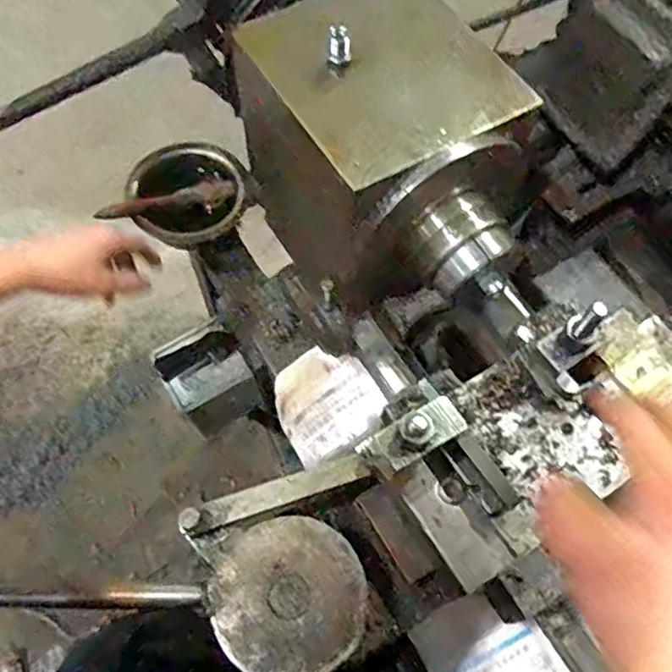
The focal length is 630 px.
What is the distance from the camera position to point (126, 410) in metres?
1.40

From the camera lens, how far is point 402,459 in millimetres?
378

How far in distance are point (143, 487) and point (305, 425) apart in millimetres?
843

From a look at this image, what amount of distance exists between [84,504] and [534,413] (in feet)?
3.81

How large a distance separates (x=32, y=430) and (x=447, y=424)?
1.21 metres

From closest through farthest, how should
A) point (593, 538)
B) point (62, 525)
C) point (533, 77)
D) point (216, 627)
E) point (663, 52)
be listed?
point (593, 538) → point (216, 627) → point (663, 52) → point (533, 77) → point (62, 525)

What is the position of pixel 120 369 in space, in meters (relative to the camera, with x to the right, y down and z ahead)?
(-0.480, 0.075, 1.401)

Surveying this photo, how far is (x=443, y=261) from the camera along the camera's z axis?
0.44 meters

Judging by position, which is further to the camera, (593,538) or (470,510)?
(470,510)

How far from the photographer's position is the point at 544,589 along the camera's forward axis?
43.5 cm

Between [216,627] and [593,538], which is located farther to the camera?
[216,627]

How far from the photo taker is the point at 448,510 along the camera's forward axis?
402 mm

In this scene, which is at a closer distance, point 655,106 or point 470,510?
point 470,510

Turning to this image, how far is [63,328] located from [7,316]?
132 mm

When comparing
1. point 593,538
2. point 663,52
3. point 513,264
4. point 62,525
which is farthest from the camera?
point 62,525

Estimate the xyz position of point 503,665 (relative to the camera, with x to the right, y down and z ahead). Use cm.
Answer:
(13.7, 27.1, 51.6)

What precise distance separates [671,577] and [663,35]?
0.47 meters

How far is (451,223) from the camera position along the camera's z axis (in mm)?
437

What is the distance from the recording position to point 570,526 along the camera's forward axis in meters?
0.27

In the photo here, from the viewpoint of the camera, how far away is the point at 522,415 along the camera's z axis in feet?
1.42

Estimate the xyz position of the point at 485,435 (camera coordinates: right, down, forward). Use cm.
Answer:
(10.1, 6.7, 42.4)

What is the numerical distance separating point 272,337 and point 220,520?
29.3 cm

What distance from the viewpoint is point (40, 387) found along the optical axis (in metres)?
1.36
